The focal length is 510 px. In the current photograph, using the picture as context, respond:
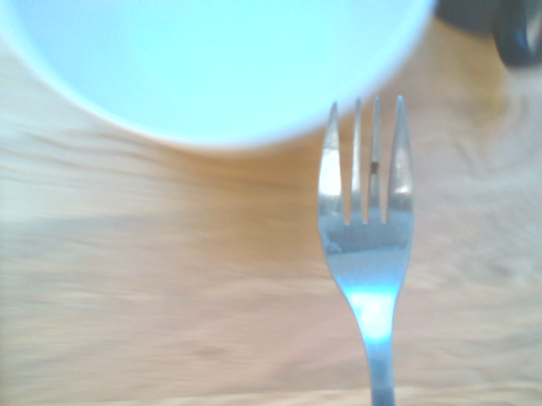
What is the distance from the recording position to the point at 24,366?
273 mm

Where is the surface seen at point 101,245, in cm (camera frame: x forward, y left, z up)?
(28.0, 9.3, -2.6)

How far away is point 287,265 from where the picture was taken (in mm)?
275

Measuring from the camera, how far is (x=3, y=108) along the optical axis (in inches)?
11.60

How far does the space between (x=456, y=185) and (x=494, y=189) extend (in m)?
0.020

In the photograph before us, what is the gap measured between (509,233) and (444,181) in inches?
1.69

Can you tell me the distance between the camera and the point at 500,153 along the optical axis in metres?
0.279

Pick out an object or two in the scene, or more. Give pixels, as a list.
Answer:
- bowl [212,68]

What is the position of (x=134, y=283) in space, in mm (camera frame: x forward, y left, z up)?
(277, 74, -46)

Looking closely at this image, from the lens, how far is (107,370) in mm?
271

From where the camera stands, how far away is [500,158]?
0.278 meters

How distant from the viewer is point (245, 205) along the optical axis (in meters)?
0.280

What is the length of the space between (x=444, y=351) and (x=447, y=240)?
0.187 feet

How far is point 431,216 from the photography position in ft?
0.903

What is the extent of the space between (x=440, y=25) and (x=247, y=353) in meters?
0.209
